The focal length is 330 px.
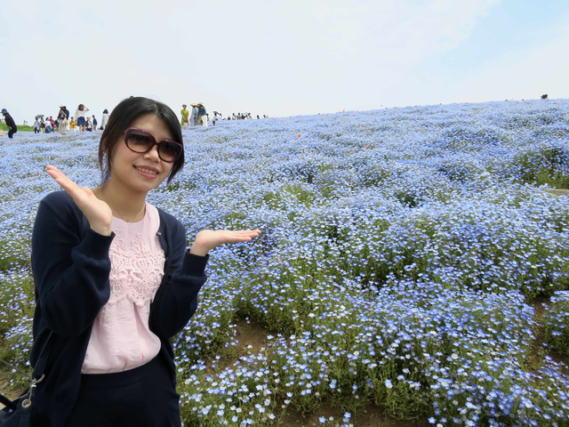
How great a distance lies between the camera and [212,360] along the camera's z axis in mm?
3055

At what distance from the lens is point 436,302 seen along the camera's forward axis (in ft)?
10.0

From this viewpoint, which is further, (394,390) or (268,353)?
(268,353)

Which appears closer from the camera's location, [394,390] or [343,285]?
[394,390]

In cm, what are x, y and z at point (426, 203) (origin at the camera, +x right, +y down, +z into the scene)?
(236, -17, 556)

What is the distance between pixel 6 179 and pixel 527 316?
12918mm

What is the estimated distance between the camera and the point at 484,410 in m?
2.14

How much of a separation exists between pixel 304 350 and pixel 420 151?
7.82 meters

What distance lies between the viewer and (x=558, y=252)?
381 cm

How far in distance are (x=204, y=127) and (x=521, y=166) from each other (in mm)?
19133

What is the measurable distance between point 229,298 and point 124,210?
2.10 meters

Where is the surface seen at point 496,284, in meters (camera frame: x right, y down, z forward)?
(2.25, 0.75, 3.54)

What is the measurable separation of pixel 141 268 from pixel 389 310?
7.58 ft

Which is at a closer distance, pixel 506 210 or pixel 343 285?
pixel 343 285

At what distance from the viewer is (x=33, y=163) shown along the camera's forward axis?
1248 centimetres

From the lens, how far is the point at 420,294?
3.22m

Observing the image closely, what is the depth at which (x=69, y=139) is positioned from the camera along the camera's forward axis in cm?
1986

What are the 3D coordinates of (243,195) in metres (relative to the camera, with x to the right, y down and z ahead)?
(-0.77, -0.34, 6.22)

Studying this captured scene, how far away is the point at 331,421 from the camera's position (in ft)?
7.37

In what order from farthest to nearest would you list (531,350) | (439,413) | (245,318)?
(245,318), (531,350), (439,413)

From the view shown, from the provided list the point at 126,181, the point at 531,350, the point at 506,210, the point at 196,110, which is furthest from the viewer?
the point at 196,110

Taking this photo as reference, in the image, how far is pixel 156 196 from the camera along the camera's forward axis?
7.23 m

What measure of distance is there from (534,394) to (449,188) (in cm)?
451
